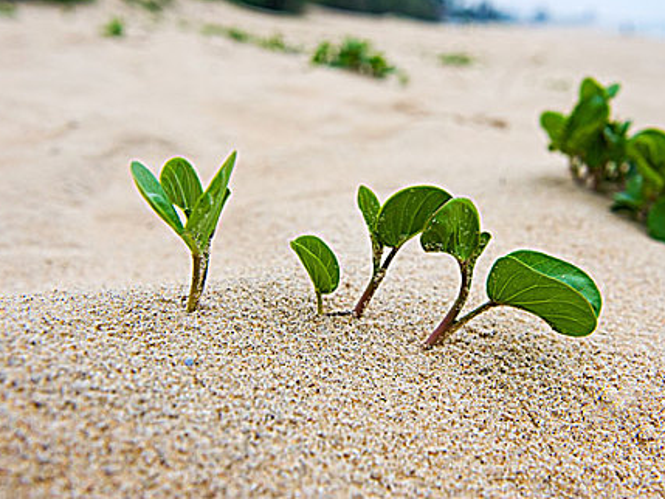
Tell me how far into the scene the green seedling at 537,295 sits, measured from the camera. Measure in cm. No need to be exact. Don't use digits.

Thirty-four centimetres

please estimate depth for the plant stem at 454,306
Measure in cm. No need to be exact. Don't use digits.

Thirty-seven centimetres

Report the depth value at the point at 478,392. Measure in cm. No need to be exact. Don't use digits.

Thirty-five centimetres

Now find how far the green seedling at 537,295 is from the plant stem at 454,306. Measure in cm. No need to be exact. Don't use digits.

Five centimetres

